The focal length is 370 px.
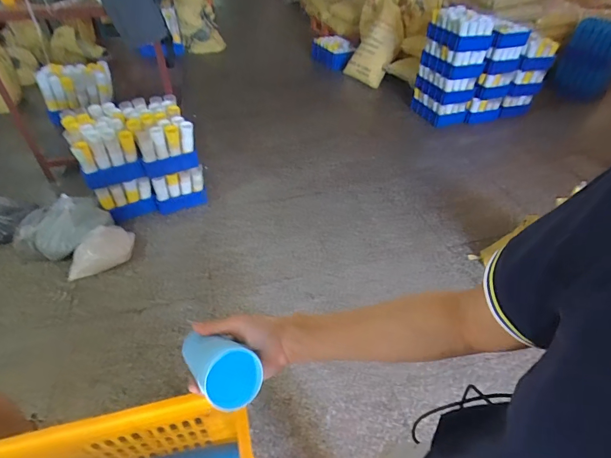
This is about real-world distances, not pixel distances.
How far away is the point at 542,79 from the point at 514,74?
24.9cm

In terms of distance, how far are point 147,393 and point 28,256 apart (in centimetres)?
85.6

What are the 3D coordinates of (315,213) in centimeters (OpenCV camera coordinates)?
(5.1, -8.1, 197.8)

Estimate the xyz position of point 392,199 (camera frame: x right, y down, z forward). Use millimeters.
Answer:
(491, -164, 2078)

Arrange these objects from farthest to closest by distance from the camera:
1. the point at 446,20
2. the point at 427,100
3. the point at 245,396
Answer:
the point at 427,100
the point at 446,20
the point at 245,396

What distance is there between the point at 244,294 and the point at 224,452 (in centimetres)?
94.9

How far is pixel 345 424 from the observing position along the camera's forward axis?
4.101 ft

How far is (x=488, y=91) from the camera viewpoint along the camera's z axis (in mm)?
2381

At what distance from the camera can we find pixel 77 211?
63.86 inches

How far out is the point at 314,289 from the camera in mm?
1625

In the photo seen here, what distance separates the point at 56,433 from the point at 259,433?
31.39 inches

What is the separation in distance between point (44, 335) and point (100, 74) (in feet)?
4.708

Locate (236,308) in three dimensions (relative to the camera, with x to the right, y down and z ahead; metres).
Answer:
(-0.289, 0.335, 1.557)

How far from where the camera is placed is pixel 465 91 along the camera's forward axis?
93.71 inches

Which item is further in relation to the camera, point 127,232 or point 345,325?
point 127,232

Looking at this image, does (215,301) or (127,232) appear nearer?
(215,301)

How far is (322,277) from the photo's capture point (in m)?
1.671

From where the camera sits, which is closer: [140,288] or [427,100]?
[140,288]

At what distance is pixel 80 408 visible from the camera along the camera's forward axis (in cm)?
119.8

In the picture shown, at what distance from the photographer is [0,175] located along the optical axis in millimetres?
1949

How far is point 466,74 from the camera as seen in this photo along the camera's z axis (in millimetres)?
2267

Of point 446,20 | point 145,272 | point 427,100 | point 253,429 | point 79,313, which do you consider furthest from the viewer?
point 427,100

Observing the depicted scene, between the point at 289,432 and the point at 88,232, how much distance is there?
116.1cm
